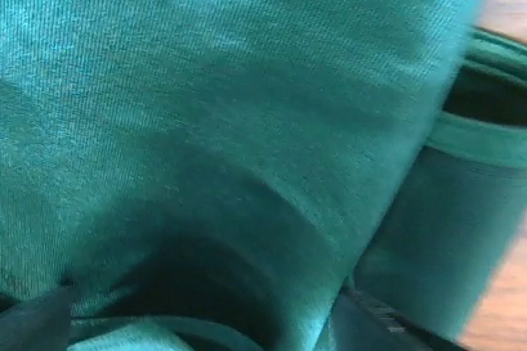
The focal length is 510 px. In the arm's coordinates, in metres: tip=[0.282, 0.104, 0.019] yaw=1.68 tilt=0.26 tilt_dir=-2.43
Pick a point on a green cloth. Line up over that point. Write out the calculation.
Green cloth: pixel (173, 117)
Going straight down, the gripper lands at: (200, 296)
Gap right in the picture ≈ -0.005 m
Gap up in the picture ≈ 0.057 m
Picture right, in the arm's axes = (cos(yaw), sin(yaw)) = (cos(1.68), sin(1.68)) = (-0.109, 0.994)
Picture up, in the arm's axes = (-sin(yaw), cos(yaw)) = (-0.994, -0.109)
Move = gap right * picture right + gap up * picture up = -0.005 * (-0.109, 0.994) + 0.057 * (-0.994, -0.109) = (-0.056, -0.011) m
Target = tip + move = (0.282, 0.104) + (-0.056, -0.011) = (0.226, 0.093) m
Length of the move = sqrt((-0.056)^2 + (-0.011)^2) = 0.057 m
Lined up to begin with (within 0.02 m)? 0.057 >= 0.02, so no
